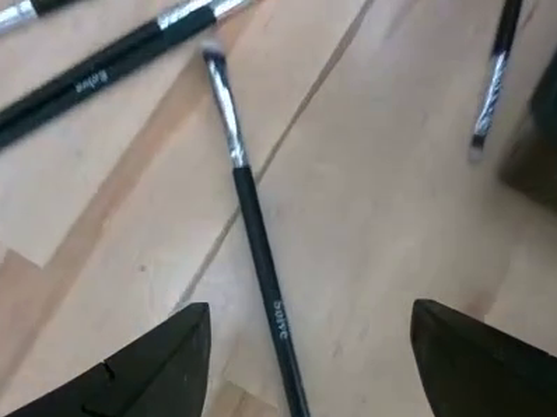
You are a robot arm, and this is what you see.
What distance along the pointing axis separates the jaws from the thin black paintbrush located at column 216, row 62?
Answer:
Roughly 7.9 cm.
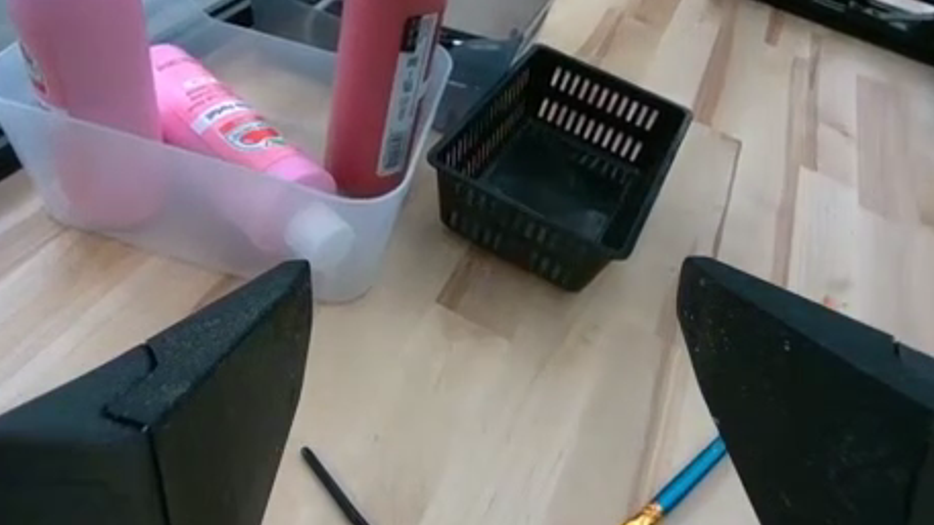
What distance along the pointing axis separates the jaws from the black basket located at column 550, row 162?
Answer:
Roughly 31.1 cm.
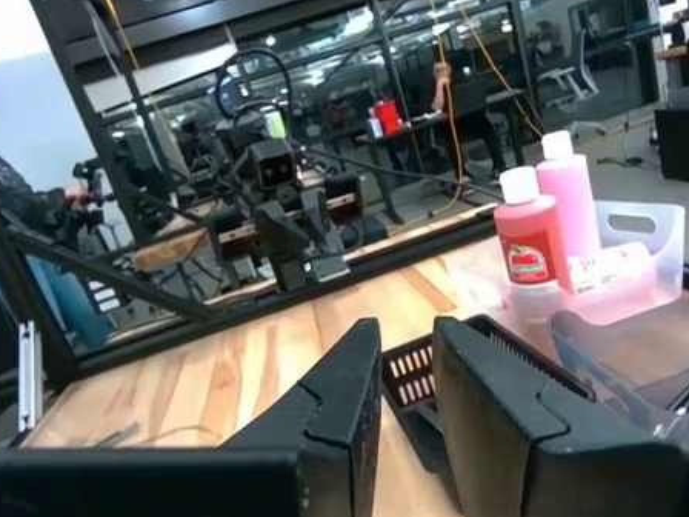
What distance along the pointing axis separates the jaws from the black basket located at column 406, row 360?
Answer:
Roughly 27.1 cm.
